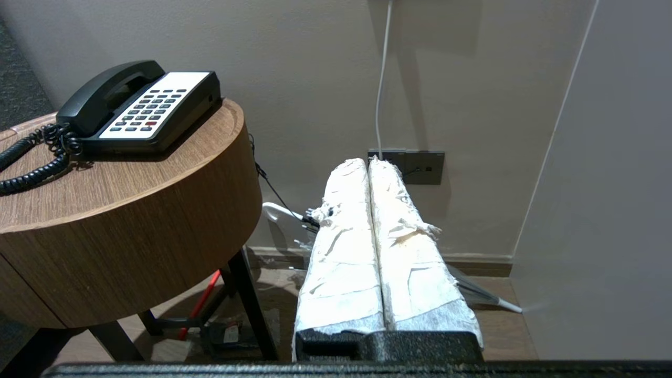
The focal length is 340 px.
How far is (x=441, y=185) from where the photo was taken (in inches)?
32.62

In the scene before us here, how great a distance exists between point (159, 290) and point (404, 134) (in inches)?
22.01

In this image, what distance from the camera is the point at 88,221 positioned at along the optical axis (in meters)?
0.336

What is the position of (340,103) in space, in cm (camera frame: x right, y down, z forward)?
(0.4, -18.6, 72.5)

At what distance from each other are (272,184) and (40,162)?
48.5 cm

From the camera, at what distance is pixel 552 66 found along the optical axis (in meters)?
0.643

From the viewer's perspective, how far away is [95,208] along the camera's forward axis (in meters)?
0.360

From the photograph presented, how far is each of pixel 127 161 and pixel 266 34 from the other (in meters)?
0.367

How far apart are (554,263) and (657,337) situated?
28.1 cm

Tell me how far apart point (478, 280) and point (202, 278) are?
2.610 ft

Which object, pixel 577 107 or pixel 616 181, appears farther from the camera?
pixel 577 107

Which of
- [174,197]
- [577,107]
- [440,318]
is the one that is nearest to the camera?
[440,318]

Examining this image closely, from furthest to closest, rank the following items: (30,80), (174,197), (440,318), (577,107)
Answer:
(30,80)
(577,107)
(174,197)
(440,318)

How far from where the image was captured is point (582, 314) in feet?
2.009

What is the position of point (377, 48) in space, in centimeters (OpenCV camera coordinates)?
(7.5, -27.4, 65.1)

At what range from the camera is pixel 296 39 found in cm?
65.4

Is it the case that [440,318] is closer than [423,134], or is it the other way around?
[440,318]

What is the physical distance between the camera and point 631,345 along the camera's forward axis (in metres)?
0.489

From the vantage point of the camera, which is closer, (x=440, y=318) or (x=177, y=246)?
(x=440, y=318)

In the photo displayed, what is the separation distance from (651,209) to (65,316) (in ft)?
2.487

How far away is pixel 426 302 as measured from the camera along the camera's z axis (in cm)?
7.1

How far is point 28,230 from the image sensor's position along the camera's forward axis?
322 mm

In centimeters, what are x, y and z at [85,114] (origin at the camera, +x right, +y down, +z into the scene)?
(-33.1, -9.9, 43.7)
